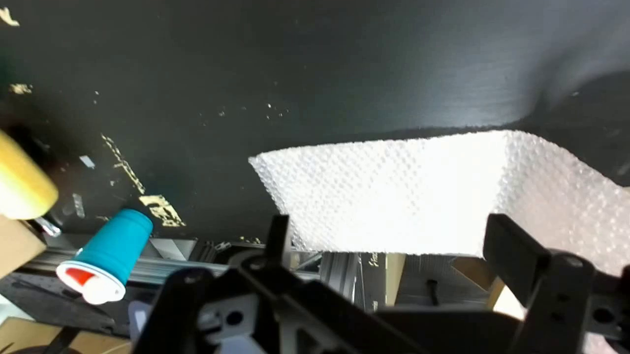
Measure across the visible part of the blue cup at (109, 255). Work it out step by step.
Actual size ≈ 8.6 cm
Edge pixels: (93, 236), (129, 277)
Apparent size = √((129 − 93)² + (277 − 236)²) = 55 px
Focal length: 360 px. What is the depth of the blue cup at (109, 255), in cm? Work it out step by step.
Depth = focal length × actual size / apparent size = 360 × 8.6 / 55 = 56.3 cm
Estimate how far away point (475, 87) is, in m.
0.348
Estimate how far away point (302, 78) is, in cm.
37.7
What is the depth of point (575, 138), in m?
0.364
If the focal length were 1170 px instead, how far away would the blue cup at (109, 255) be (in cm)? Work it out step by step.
Depth = focal length × actual size / apparent size = 1170 × 8.6 / 55 = 182.9 cm
